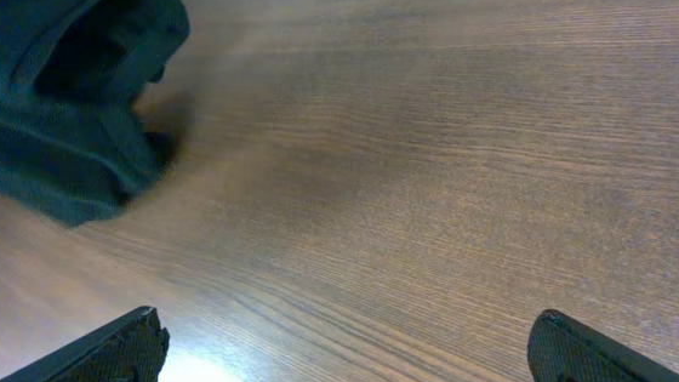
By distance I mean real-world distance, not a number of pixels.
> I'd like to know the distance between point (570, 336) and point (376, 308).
0.236 meters.
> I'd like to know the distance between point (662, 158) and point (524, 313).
0.132 meters.
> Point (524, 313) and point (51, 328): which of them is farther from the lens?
Point (51, 328).
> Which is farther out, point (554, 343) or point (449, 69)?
Point (449, 69).
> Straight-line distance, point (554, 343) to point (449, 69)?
0.288 meters.
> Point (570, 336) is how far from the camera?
0.079 meters.
